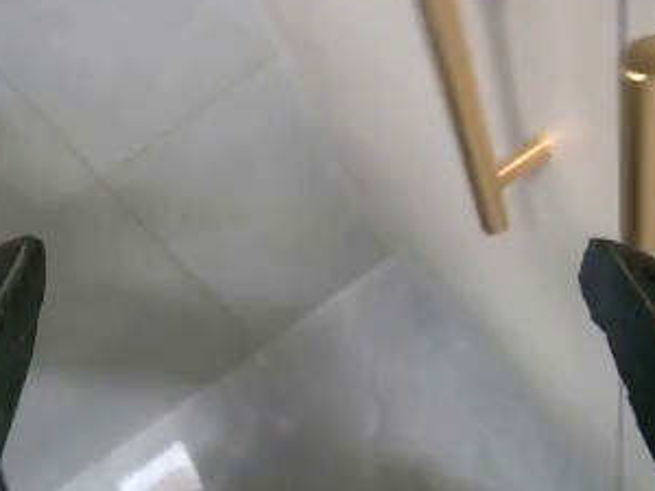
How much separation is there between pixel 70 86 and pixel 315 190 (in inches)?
13.00

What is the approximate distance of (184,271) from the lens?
883 millimetres

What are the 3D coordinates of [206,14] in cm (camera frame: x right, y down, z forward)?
(-11.5, -21.6, 66.9)

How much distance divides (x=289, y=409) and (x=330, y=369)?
0.261 ft

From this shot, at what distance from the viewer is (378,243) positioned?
0.990 meters

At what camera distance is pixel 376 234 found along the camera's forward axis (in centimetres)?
96.7

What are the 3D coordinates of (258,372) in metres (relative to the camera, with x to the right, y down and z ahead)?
(-0.100, 0.181, 1.013)

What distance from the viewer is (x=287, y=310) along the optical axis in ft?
3.315

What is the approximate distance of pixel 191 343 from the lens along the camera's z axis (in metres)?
0.977

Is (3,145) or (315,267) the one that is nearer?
(3,145)

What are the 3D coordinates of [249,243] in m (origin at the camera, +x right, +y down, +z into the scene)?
(-0.100, -0.002, 0.899)

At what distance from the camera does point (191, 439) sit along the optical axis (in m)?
1.013

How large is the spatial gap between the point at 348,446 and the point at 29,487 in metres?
0.508

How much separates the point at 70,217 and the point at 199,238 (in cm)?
16.2

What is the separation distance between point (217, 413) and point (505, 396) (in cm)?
41.3

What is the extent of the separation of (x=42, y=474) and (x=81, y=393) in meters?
0.174

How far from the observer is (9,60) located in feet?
2.014

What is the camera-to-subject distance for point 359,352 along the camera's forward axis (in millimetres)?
911

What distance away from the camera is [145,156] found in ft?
2.447
